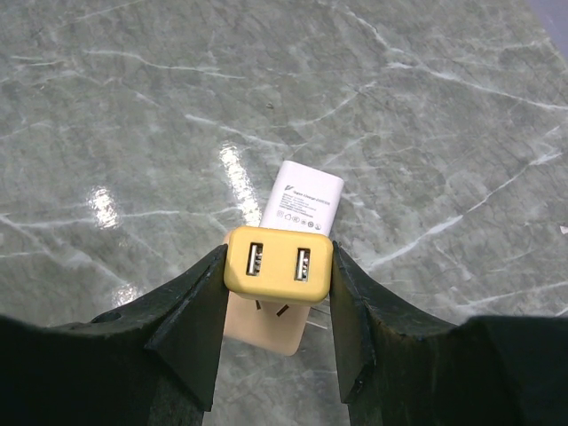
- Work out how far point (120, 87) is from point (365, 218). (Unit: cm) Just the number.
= 22.0
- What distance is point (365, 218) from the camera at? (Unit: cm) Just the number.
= 26.2
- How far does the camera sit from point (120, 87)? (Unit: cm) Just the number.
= 27.7
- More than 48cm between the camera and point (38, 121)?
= No
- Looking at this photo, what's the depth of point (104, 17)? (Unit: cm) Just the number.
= 29.4
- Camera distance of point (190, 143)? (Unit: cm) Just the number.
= 26.8
